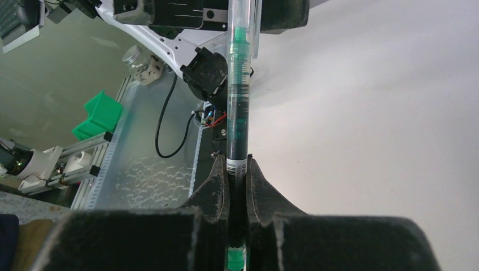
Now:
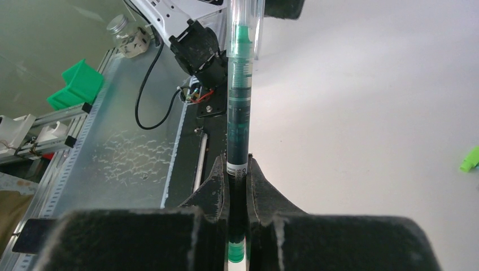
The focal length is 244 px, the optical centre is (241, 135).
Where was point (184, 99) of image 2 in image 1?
[199, 123]
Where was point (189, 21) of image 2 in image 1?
[197, 49]
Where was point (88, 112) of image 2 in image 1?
[110, 140]
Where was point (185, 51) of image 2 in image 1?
[197, 77]
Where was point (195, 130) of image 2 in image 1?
[212, 154]
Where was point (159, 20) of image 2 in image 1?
[168, 53]
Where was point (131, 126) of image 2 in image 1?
[150, 152]
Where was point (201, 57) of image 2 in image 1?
[213, 80]
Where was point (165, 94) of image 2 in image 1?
[181, 119]
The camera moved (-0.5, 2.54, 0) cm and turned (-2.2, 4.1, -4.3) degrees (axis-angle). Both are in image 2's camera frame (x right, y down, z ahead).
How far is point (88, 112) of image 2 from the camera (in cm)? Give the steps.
Same point in image 1: (110, 140)
Lens distortion: small
Corrected for the turn = (110, 140) rotated by (2.2, -4.1, 4.3) degrees = (87, 120)
Parallax in y = 120 - 112 = 8 px, too small to triangulate
Depth: about 75.7 cm
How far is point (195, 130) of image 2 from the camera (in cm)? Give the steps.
Same point in image 1: (212, 154)
Lens distortion: small
Corrected for the turn = (212, 154) rotated by (2.2, -4.1, 4.3) degrees = (193, 142)
Parallax in y = 142 - 130 = 12 px
Pixels from centre = 142 - 135 = 7 px
Depth = (focal length * move down - pixels from centre * move ahead) / parallax = (244 * 2.54 - 7 * 0) / 12 = (619.76 - 0) / 12 = 619.76 / 12 = 51.6 cm
